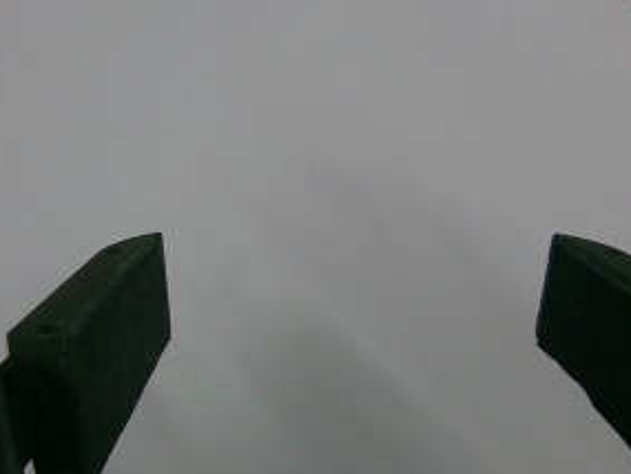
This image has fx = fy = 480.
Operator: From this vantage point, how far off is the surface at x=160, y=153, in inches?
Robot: Roughly 6.8 in.
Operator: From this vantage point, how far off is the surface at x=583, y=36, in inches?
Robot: Roughly 10.9 in.
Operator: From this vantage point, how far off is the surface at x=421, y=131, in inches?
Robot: Roughly 8.1 in.
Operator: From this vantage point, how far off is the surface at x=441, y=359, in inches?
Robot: Roughly 5.9 in.
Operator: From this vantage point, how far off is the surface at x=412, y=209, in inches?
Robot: Roughly 7.1 in.
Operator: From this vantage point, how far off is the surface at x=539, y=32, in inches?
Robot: Roughly 10.6 in.
